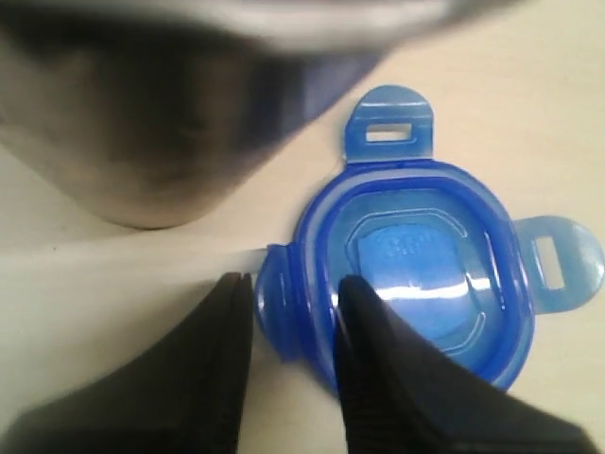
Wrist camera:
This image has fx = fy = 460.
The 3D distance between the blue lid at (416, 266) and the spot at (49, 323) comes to 4.5 inches.
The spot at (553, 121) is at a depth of 7.8 inches.
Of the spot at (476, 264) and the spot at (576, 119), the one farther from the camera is the spot at (576, 119).
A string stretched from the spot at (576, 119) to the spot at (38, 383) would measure 8.7 inches.
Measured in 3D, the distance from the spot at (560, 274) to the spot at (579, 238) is 0.8 inches.
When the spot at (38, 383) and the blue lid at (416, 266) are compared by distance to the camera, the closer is the spot at (38, 383).
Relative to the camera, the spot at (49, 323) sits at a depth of 5.0 inches.
